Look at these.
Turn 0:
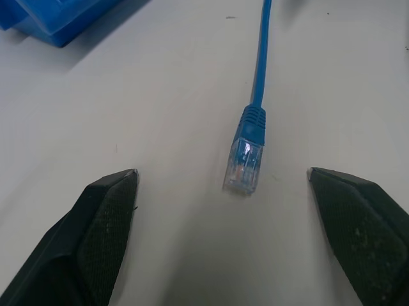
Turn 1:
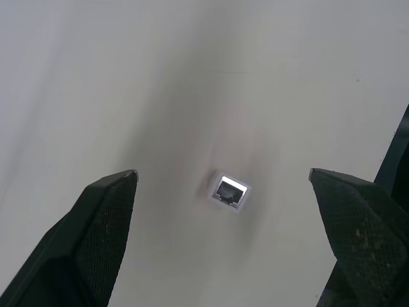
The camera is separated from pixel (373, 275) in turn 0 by 6cm.
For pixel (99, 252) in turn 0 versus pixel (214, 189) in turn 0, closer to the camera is pixel (99, 252) in turn 0.
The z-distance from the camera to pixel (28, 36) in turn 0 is 16cm.
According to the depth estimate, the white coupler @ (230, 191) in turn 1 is 16cm from the camera.
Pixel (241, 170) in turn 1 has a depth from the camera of 16cm.
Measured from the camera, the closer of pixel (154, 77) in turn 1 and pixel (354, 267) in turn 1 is pixel (354, 267) in turn 1.
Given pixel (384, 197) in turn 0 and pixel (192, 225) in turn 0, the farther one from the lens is pixel (192, 225) in turn 0.
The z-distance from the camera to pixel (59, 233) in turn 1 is 6cm.
